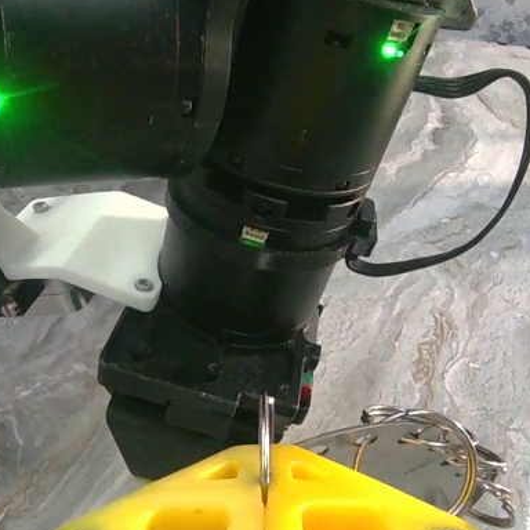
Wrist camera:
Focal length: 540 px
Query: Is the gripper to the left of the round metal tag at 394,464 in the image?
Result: yep
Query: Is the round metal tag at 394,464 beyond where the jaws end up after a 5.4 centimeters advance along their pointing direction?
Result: yep
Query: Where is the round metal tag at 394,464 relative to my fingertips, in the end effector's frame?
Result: right by 6.5 centimeters; down by 12.3 centimeters; forward by 12.8 centimeters
